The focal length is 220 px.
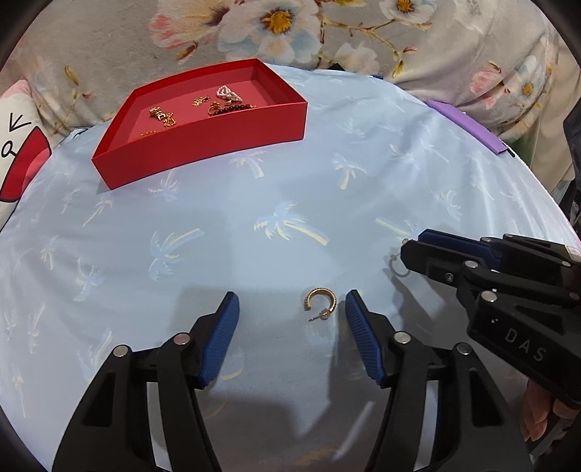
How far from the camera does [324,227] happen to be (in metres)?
0.165

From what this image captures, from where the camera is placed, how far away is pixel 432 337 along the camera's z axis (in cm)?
11.0

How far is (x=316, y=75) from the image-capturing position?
375mm

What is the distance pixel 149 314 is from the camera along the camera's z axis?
0.377 ft

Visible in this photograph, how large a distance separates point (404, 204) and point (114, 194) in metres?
0.298

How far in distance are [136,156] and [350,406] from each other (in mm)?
270

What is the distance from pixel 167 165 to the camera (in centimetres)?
20.8

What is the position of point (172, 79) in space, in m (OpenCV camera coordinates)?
(-0.216, -0.285, 0.292)

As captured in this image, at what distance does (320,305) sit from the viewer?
0.127 m

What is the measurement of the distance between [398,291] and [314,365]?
0.235 feet

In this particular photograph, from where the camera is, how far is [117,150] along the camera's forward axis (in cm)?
16.4

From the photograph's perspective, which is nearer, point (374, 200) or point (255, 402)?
point (255, 402)

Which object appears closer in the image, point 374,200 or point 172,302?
point 172,302

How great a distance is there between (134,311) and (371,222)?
0.185 meters

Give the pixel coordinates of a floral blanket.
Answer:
(290, 32)

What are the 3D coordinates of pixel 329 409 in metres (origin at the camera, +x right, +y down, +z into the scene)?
(0.020, 0.088, 0.088)

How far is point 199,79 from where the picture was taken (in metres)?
0.316

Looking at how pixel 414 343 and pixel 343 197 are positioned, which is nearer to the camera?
pixel 414 343

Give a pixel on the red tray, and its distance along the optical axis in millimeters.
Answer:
(203, 152), 214 millimeters
